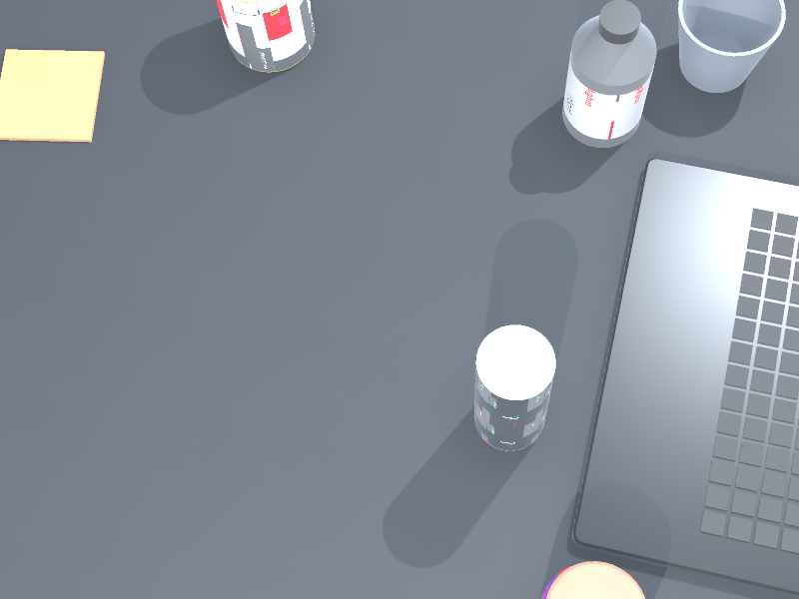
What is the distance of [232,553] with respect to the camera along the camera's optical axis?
0.979 m

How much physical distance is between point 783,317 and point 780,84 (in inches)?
8.38

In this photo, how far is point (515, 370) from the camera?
0.881 metres

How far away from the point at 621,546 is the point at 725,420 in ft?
0.405

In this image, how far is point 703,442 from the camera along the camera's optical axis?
982 mm

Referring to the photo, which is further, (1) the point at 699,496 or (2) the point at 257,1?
(2) the point at 257,1

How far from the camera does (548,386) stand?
887 mm

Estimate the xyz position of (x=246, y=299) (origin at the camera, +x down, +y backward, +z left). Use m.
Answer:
(0.000, -1.053, 0.121)

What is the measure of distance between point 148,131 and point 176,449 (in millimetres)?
277

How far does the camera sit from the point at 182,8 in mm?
1157

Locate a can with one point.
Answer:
(512, 386)

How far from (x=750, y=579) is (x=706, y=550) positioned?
3.6 centimetres

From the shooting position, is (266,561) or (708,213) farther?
(708,213)

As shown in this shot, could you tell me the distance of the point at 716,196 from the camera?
105.6cm

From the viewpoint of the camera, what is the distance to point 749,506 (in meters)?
0.962

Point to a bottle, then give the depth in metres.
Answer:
(608, 76), 0.995 metres

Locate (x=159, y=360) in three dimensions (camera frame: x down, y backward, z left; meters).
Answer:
(0.048, -1.037, 0.187)

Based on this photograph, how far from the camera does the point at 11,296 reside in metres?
1.063
